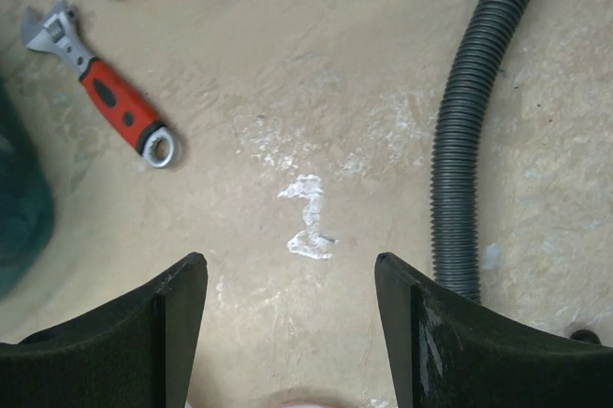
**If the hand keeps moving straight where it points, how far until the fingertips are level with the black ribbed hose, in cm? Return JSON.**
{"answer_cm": 13.4}

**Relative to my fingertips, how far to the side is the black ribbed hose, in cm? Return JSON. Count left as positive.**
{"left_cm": -11.0}

